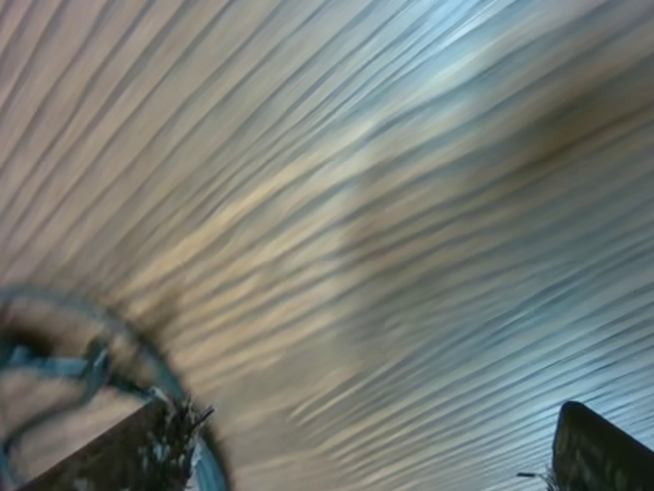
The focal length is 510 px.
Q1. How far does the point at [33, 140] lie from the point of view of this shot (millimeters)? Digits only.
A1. 194

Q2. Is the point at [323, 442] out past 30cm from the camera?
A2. Nope

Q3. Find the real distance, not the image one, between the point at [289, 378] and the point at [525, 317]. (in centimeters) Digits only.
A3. 8.8

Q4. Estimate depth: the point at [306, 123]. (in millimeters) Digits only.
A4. 151

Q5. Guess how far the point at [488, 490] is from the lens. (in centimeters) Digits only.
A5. 17.2

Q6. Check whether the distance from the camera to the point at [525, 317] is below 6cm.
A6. Nope

